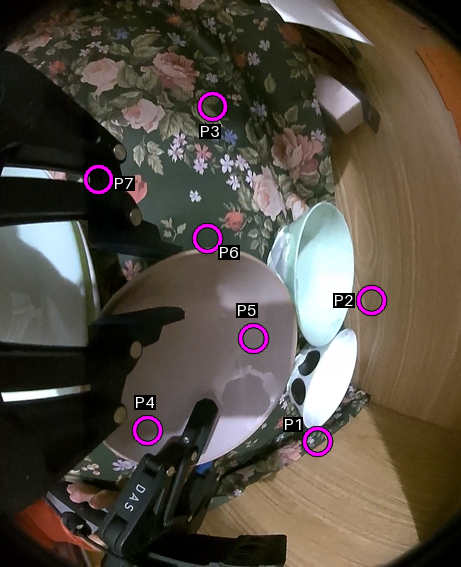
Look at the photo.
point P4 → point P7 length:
6.2 inches
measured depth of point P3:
6.0 inches
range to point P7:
2.4 inches
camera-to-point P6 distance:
6.7 inches
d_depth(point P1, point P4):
5.0 inches
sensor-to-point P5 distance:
6.9 inches
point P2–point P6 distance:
9.5 inches
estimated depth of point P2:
10.3 inches
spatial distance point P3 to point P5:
8.4 inches
